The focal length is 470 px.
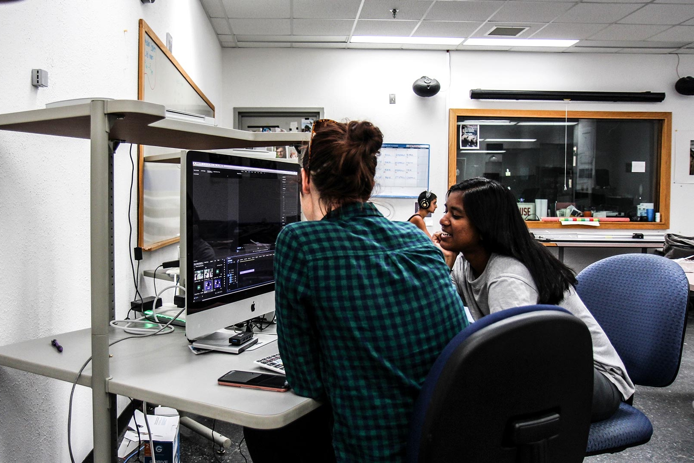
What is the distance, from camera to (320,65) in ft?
15.9

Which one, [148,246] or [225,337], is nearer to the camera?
[225,337]

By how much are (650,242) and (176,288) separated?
14.7ft

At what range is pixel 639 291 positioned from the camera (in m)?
1.37

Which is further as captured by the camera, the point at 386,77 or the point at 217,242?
the point at 386,77

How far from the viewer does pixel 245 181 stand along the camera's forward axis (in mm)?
1252

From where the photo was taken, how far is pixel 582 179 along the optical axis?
16.5 feet

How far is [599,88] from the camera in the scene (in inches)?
195

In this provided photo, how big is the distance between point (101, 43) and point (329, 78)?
10.8 feet

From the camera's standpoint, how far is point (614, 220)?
4.96 meters

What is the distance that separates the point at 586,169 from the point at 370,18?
112 inches

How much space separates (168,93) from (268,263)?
170cm

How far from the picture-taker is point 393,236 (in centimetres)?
91

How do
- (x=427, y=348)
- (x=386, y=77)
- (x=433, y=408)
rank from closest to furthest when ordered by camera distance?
1. (x=433, y=408)
2. (x=427, y=348)
3. (x=386, y=77)

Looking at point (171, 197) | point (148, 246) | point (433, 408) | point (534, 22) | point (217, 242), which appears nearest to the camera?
point (433, 408)

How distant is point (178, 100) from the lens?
282 cm

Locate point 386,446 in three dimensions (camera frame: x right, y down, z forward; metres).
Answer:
(0.07, 0.38, 0.82)

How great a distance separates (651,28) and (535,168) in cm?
159

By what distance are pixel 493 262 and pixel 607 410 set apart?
0.45 metres

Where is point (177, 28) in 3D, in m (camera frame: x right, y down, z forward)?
(-1.06, -1.27, 2.91)

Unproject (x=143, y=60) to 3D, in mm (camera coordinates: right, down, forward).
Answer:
(-959, -804, 2195)

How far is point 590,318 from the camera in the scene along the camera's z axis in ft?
4.11
